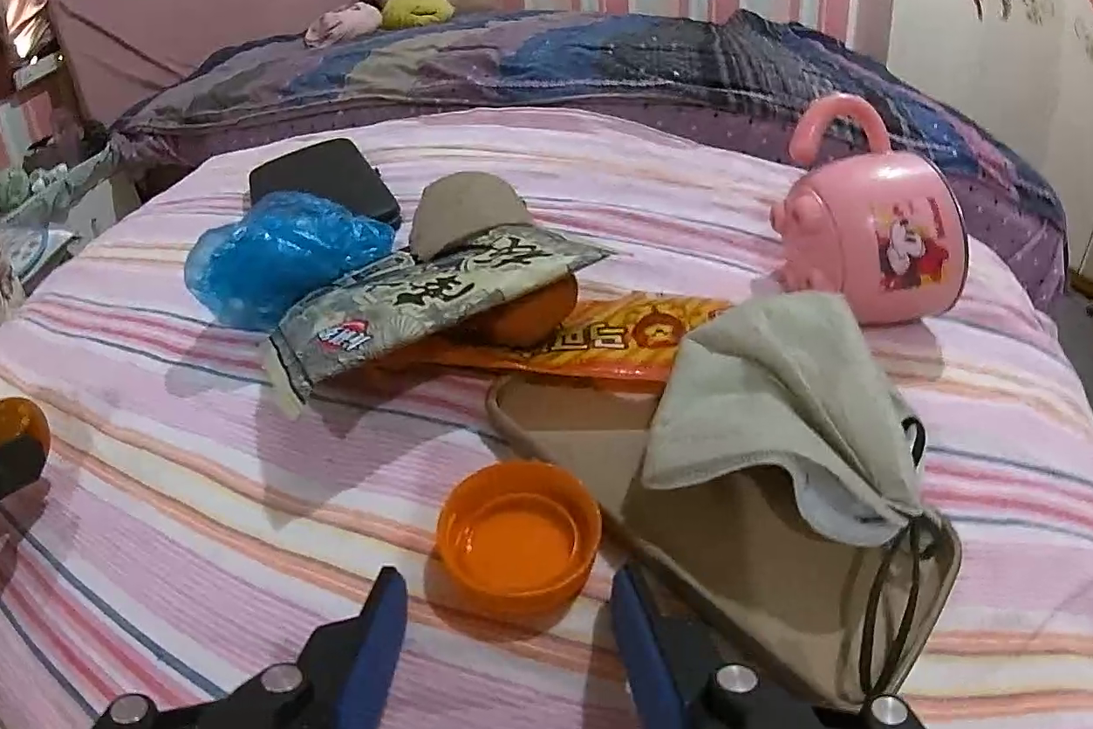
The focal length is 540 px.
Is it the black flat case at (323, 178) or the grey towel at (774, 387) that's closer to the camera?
It's the grey towel.
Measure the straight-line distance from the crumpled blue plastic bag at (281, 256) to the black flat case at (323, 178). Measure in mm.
141mm or so.
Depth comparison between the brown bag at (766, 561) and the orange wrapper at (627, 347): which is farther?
The orange wrapper is deeper.
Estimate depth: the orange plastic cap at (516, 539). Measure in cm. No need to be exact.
The camera is 13cm from the orange plastic cap at (516, 539).
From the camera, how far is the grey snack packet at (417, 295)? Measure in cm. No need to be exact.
The grey snack packet at (417, 295) sits about 16cm away.
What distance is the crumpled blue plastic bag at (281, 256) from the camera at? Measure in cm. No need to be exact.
Approximately 19cm.
